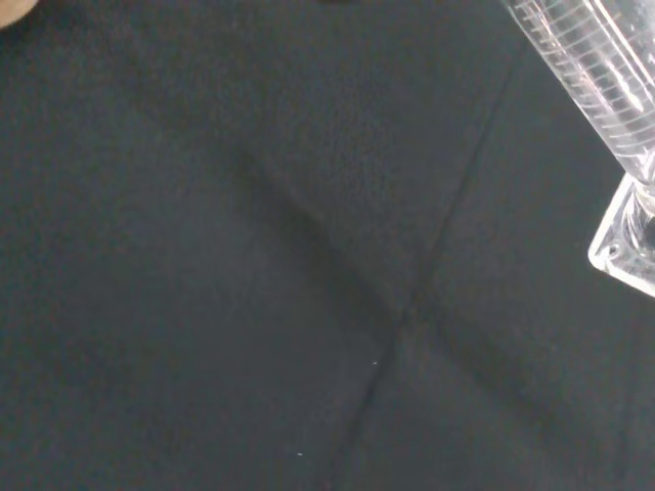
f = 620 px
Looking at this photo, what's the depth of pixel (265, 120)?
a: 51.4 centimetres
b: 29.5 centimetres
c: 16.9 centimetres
b
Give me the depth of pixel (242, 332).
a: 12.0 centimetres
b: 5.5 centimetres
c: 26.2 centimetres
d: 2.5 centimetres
c
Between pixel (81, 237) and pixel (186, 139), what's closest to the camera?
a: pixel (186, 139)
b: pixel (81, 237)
b
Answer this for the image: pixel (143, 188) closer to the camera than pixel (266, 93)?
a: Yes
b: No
a
